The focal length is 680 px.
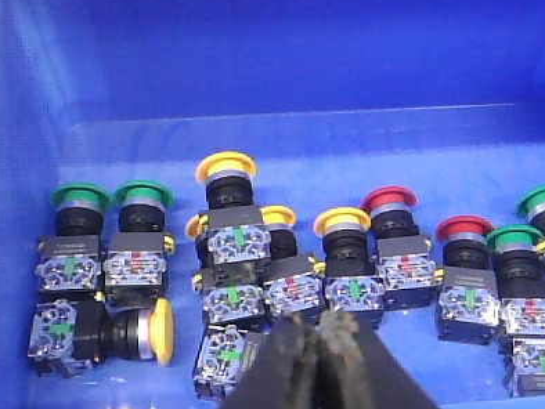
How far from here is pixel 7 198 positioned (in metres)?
0.39

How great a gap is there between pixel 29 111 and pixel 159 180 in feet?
0.33

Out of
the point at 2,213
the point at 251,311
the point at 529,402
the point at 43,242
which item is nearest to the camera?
the point at 529,402

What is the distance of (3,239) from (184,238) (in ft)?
0.40

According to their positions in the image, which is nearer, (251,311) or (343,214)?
(251,311)

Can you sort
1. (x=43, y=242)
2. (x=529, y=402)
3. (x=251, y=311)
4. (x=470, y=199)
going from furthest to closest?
1. (x=470, y=199)
2. (x=43, y=242)
3. (x=251, y=311)
4. (x=529, y=402)

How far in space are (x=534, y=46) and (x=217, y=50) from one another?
23.4cm

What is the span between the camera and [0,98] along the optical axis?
389 millimetres

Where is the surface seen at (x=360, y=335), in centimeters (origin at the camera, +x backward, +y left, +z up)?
(-11.5, -1.5, -2.2)

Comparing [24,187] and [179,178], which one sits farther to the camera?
[179,178]

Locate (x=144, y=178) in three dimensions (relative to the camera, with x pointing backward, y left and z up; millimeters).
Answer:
(-496, 92, 18)

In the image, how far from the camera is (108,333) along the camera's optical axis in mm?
393

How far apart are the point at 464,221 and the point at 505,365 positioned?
9.3 centimetres

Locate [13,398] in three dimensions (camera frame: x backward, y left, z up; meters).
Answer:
(-0.370, 0.136, -0.102)

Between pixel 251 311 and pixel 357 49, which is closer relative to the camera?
pixel 251 311

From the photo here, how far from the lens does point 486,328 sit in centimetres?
39.7

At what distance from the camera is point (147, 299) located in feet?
1.35

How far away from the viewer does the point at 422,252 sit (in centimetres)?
42.5

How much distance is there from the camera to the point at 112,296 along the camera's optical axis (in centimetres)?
40.7

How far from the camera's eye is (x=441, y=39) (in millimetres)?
486

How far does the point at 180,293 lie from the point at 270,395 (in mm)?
347

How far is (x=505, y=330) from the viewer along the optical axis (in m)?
0.39

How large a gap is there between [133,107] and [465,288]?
27.7cm
